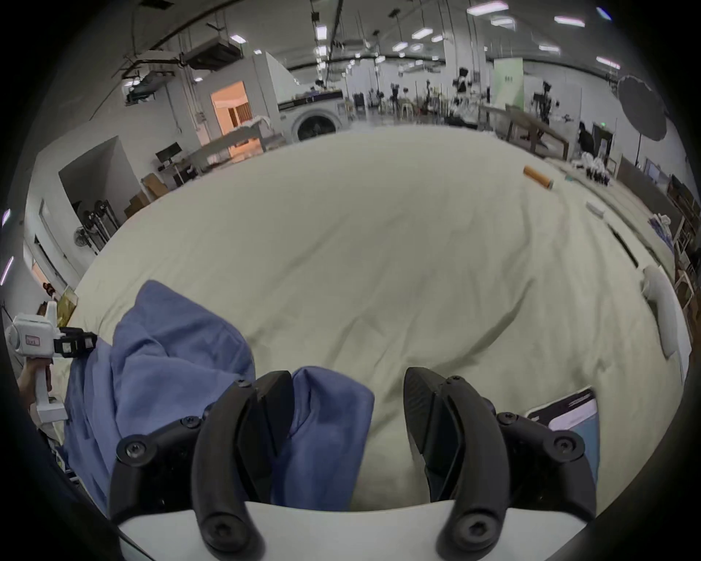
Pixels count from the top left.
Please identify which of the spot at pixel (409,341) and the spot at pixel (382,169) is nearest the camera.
the spot at pixel (409,341)
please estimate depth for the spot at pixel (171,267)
0.235 m
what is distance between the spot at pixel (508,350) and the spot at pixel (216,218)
0.426 m
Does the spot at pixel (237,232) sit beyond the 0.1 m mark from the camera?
yes
